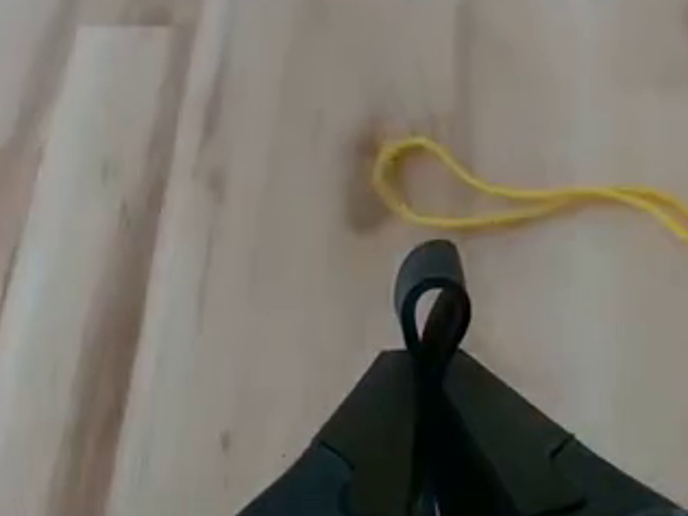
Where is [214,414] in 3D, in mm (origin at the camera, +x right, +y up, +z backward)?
(-36, -44, -198)

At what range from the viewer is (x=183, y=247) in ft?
0.711

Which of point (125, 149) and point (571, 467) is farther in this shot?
point (125, 149)

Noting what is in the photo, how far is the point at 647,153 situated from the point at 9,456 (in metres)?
0.206

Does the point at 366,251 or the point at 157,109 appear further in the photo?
the point at 157,109

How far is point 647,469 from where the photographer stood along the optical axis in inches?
7.11

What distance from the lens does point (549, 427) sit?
0.077 meters

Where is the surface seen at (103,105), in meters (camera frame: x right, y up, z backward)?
(-0.080, 0.051, -0.238)

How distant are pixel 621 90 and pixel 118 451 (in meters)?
0.185

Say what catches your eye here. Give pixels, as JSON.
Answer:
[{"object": "yellow band", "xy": [612, 194]}, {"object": "small black rubber band", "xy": [430, 297]}]

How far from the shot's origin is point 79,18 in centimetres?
25.1

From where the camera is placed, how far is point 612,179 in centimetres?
20.8

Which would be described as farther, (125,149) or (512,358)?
(125,149)

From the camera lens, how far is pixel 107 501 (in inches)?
7.62

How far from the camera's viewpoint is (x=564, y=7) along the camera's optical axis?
9.05 inches

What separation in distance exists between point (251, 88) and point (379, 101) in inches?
1.69

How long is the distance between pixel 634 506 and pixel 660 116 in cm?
18.1

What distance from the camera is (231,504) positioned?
0.622ft
